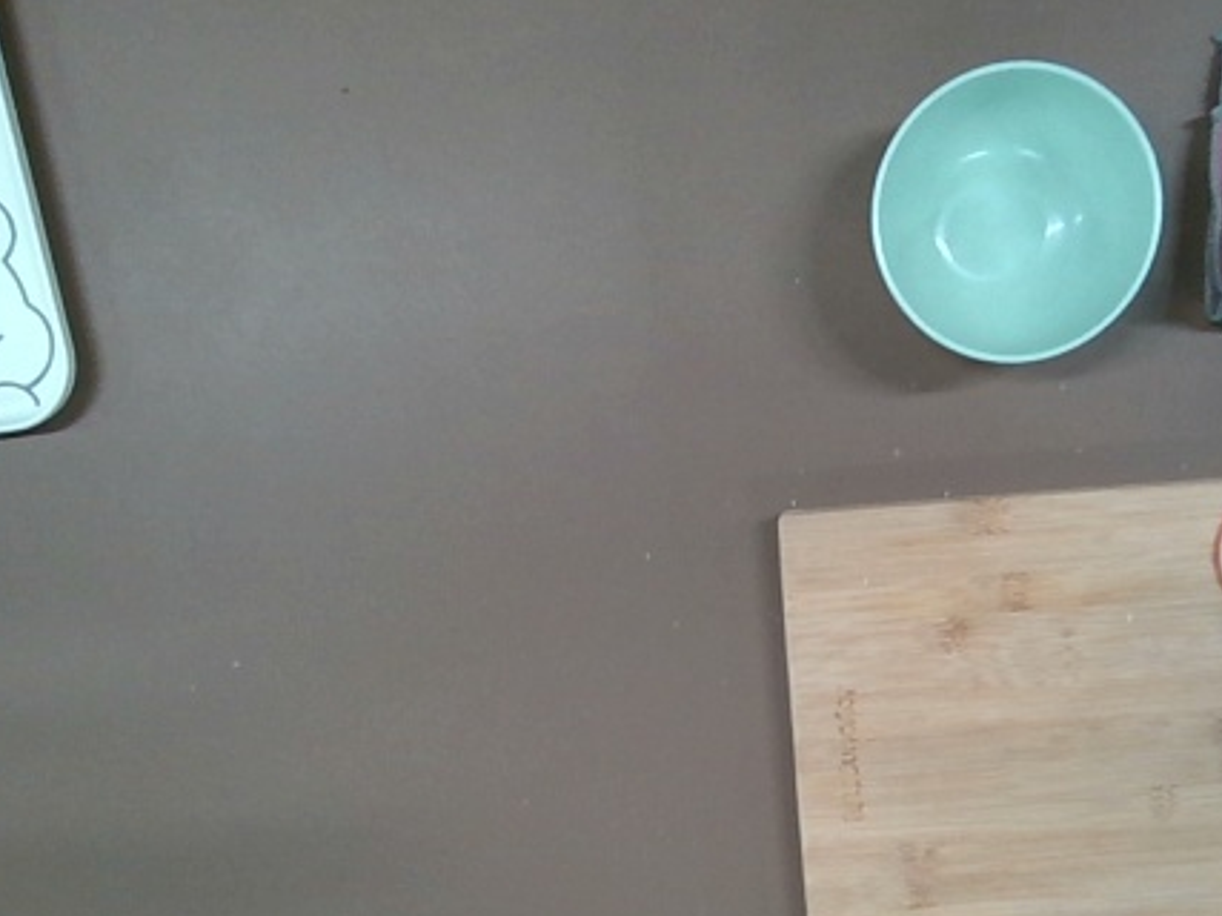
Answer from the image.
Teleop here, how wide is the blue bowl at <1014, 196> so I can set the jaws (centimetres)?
11.7 centimeters
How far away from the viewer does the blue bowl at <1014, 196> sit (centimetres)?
48.8 centimeters
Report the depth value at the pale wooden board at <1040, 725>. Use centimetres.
53.5 centimeters
